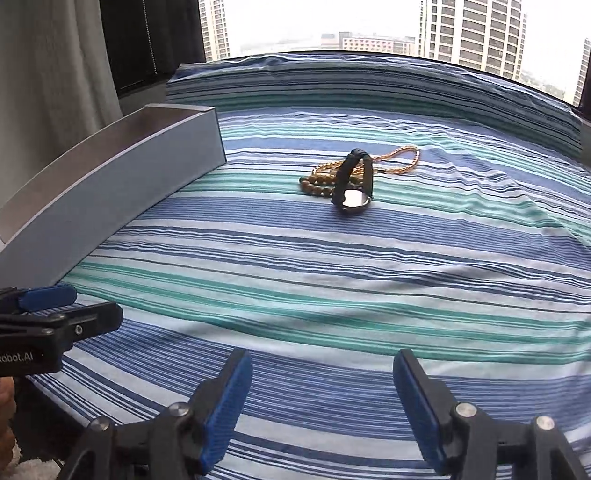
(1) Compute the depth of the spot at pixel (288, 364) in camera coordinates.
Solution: Estimated at 20.2 cm.
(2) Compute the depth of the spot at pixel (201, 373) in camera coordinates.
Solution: Estimated at 20.1 cm.
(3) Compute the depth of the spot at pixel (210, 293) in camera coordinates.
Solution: Estimated at 26.1 cm.
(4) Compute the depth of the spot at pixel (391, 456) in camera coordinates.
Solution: Estimated at 13.9 cm.
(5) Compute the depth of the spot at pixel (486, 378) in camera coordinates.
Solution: Estimated at 16.6 cm.
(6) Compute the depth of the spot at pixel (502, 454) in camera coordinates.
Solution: Estimated at 4.8 cm.
